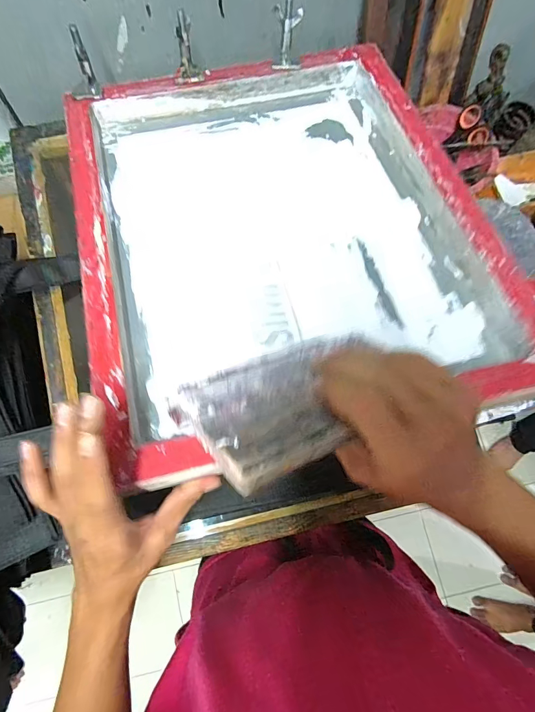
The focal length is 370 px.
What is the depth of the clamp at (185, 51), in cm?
46.1
